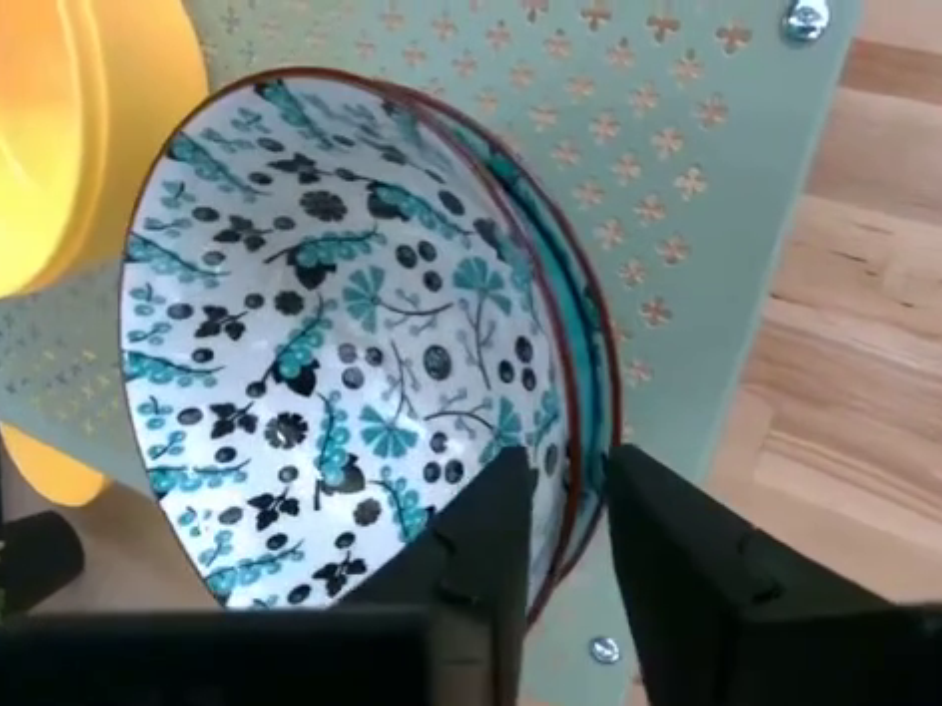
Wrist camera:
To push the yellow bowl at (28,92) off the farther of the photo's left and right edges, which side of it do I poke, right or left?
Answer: left
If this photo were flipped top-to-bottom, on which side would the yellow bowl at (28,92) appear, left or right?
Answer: left
